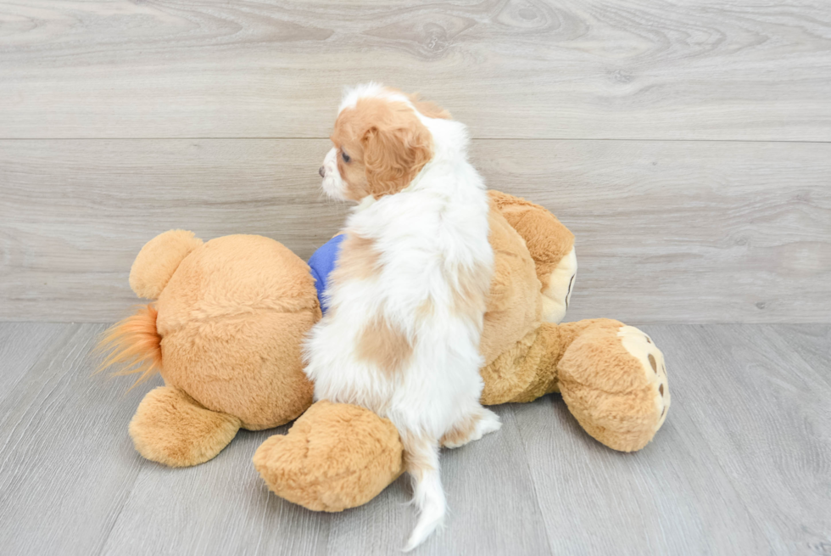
1. Determine the distance from the point at (120, 242) to the white and tan puppy at (407, 283). Answer in mm. Number only.
368
2. How much greater is the camera distance to the point at (537, 470) than to the white and tan puppy at (407, 283) (mm)? Number only.
76
3. camera to the point at (733, 354) distance pls
Answer in mm. Number only.
740
4. Next, the distance between the point at (721, 406) and the point at (537, 470). Answer in mm. Number only.
206
5. the depth at the point at (721, 406) (mm)? Number only.
657
6. How far from the camera would you say the point at (120, 242) is (mm)? Number only.
717
